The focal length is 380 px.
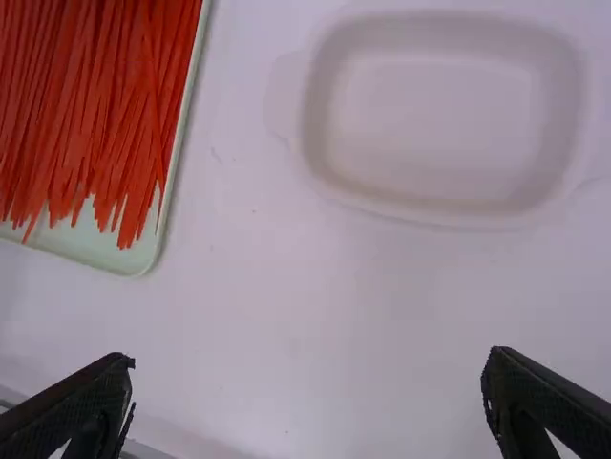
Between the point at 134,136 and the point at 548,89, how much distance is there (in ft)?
1.107

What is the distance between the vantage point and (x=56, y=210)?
1.199ft

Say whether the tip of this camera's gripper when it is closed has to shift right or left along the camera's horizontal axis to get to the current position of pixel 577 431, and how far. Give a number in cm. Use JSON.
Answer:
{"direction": "right", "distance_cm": 4.6}

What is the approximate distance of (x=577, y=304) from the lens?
0.898 ft

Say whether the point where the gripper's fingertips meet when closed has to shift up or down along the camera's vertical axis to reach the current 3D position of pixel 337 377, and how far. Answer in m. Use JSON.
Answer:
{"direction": "down", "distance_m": 0.086}

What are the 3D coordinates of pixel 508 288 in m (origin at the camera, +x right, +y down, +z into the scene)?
(0.154, 0.041, 0.284)

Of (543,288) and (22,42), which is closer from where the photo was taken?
(543,288)

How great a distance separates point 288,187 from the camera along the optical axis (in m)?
0.319

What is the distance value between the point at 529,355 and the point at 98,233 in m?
0.389

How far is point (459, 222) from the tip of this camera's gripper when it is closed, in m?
0.198

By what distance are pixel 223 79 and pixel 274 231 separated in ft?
0.462

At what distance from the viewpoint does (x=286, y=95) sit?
27.4 cm

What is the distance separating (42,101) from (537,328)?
48.0 centimetres

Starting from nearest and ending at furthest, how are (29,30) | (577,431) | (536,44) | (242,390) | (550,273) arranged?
(577,431) → (536,44) → (550,273) → (242,390) → (29,30)

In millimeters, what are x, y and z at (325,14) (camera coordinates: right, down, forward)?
(15, -181, 307)

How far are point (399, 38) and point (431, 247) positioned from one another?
0.161 m

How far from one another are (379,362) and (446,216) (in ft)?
0.434

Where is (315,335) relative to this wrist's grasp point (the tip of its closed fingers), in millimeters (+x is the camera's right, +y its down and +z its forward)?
(7, 51, 222)

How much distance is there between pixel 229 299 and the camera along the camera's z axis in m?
0.333

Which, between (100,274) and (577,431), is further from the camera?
(100,274)

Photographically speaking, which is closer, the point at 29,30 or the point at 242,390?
the point at 242,390

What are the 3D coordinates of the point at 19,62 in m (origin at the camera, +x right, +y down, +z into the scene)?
(-0.279, -0.166, 0.361)

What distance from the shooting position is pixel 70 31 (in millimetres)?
347

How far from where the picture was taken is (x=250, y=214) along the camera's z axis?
1.071 feet

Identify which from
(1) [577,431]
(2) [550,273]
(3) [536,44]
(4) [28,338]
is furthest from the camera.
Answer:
(4) [28,338]

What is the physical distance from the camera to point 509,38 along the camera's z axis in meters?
0.259

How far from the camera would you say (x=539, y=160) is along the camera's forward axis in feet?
0.871
